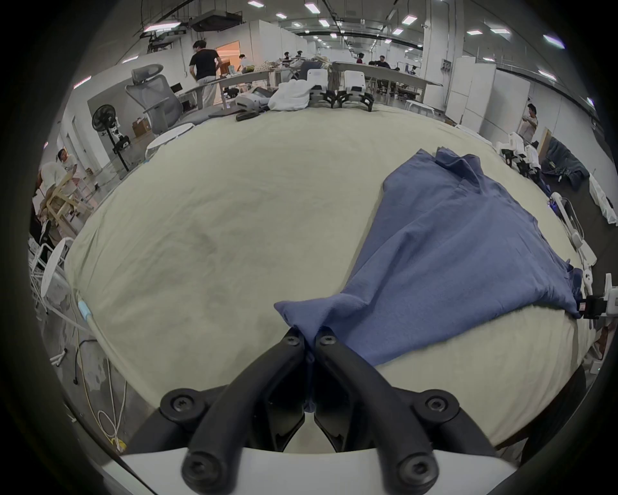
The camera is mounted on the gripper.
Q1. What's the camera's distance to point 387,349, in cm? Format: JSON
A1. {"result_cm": 12.4}

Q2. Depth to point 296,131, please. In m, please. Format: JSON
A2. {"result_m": 0.384}

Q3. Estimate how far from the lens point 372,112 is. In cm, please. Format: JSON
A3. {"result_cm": 56.7}

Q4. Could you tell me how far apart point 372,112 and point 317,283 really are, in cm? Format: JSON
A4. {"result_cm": 74.4}

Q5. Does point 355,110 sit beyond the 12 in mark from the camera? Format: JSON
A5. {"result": true}

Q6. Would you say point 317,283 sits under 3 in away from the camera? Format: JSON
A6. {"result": false}

